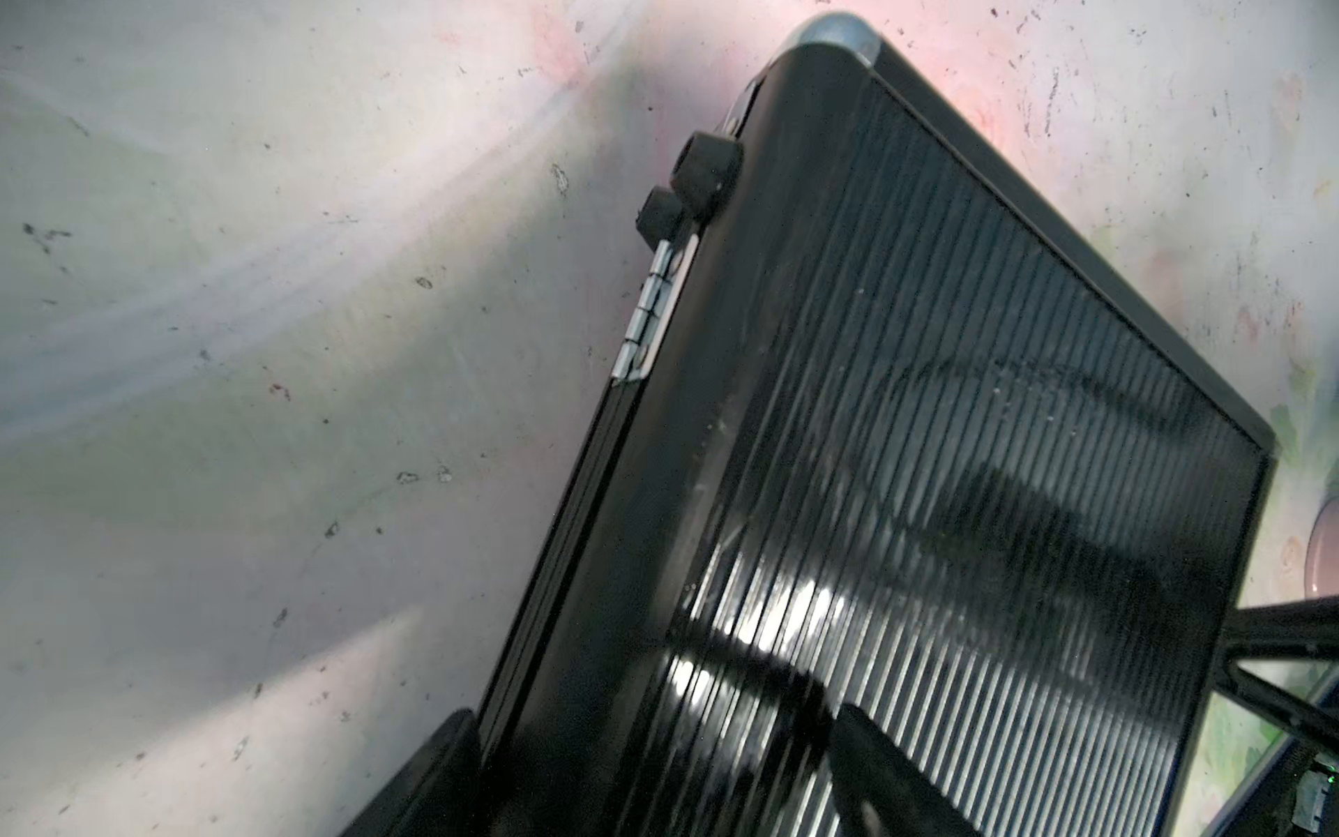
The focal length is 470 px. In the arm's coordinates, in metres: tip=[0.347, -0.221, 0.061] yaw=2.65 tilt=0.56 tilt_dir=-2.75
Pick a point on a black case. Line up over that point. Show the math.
Black case: at (768, 616)
Where the gripper would land: (662, 695)
Error right in the image ≈ 0.015 m
Error up in the image ≈ 0.018 m
Image right, in the arm's axes = (cos(yaw), sin(yaw)) = (cos(2.65), sin(2.65)) = (-0.882, 0.472)
Image up, in the arm's axes = (-sin(yaw), cos(yaw)) = (-0.472, -0.882)
Move = error right × image right + error up × image up = 0.015 × (-0.882, 0.472) + 0.018 × (-0.472, -0.882) = (-0.022, -0.009) m
Target = tip + move = (0.347, -0.221) + (-0.022, -0.009) = (0.325, -0.230) m
Length of the move = √((-0.022)² + (-0.009)²) = 0.024 m
Lined up before the move (within 0.02 m)? 0.024 ≥ 0.02, so no
